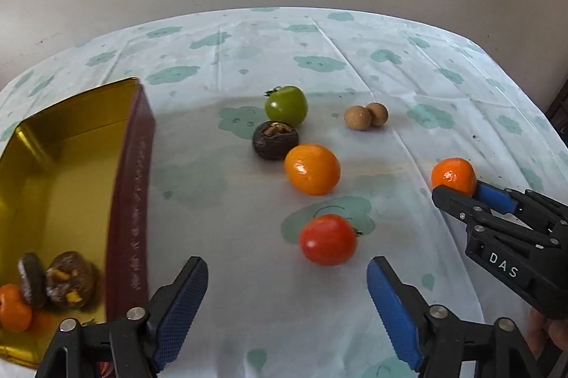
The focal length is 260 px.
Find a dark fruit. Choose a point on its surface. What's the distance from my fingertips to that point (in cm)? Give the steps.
Where the fingertips would meet: at (288, 259), depth ≈ 13.1 cm
Dark fruit: at (276, 140), depth ≈ 19.0 cm
Ahead = object depth - fingertip depth = 19.0 - 13.1 = 5.9 cm
Right of the fingertips ≈ -0.9 cm
Down from the fingertips ≈ -7.3 cm
Total distance = √(ahead² + right² + down²) = √(5.9² + (-0.9)² + (-7.3)²) = 9.4 cm
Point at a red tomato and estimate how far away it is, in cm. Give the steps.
Location: (327, 239)
Edge pixels: (308, 259), (349, 222)
Span in the image = √((349 - 308)² + (259 - 222)²) = 55 px
Real span ≈ 3.1 cm
Depth = focal length · real span / span in the image = 260 · 3.1 / 55 = 14.7 cm
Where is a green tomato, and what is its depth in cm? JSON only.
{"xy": [287, 104], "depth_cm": 20.3}
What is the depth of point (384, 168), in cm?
20.6
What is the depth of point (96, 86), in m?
0.261
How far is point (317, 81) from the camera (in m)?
0.271
